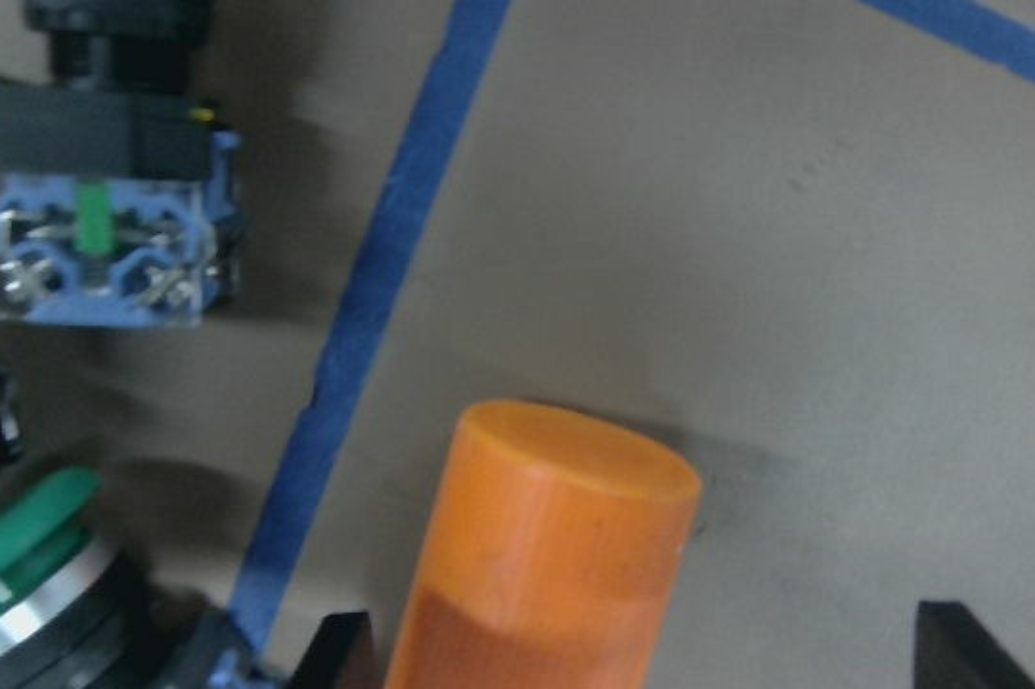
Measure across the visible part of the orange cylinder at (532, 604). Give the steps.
Actual size ~ 4.4 cm
Opposite edges: (416, 572), (656, 639)
Apparent size = sqrt((656 - 416)**2 + (639 - 572)**2) = 249 px
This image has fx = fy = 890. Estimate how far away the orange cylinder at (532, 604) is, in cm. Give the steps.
Depth = focal length * actual size / apparent size = 890 * 4.4 / 249 = 15.7 cm
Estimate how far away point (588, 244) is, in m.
0.183
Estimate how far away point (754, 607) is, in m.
0.200
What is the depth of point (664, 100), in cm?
18.1
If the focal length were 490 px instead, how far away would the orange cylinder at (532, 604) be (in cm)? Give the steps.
Depth = focal length * actual size / apparent size = 490 * 4.4 / 249 = 8.7 cm
